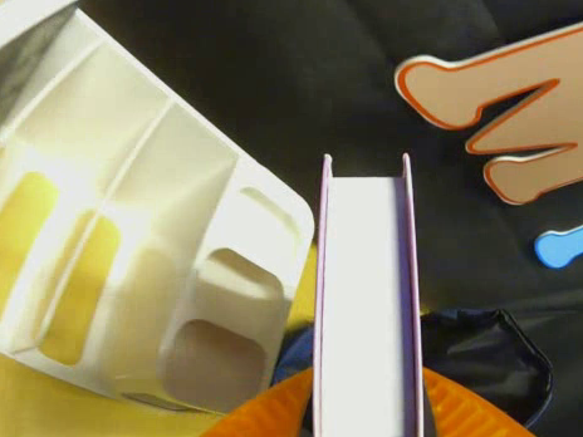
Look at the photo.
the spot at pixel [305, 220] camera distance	385 mm.
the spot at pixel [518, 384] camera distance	370 mm.
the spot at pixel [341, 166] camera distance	468 mm.
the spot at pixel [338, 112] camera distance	387 mm.
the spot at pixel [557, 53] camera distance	248 mm.
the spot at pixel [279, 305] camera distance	333 mm.
